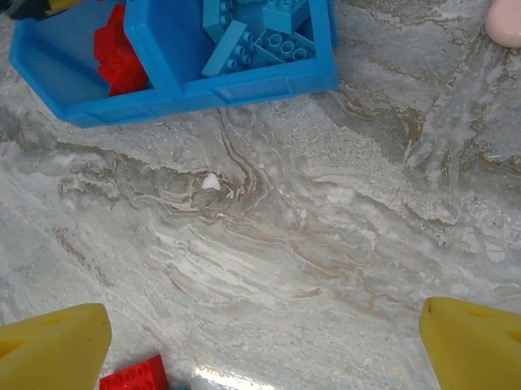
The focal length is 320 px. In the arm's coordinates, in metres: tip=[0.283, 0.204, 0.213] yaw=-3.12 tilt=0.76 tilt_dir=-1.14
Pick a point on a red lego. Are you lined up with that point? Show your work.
Red lego: at (134, 375)
Where the gripper would land if lowered straight down: (345, 285)
Gap right in the image ≈ -0.204 m
Gap up in the image ≈ -0.082 m
Image right, in the arm's axes = (cos(yaw), sin(yaw)) = (cos(-3.12), sin(-3.12)) = (-1.000, -0.022)
Image up, in the arm's axes = (-sin(yaw), cos(yaw)) = (0.022, -1.000)
Move = gap right × image right + gap up × image up = -0.204 × (-1.000, -0.022) + (-0.082) × (0.022, -1.000) = (0.202, 0.086) m
Goal = tip + move = (0.283, 0.204) + (0.202, 0.086) = (0.485, 0.290) m
Length of the move = √(0.202² + 0.086²) = 0.220 m
Lined up (within 0.02 m)? 0.220 ≥ 0.02, so no
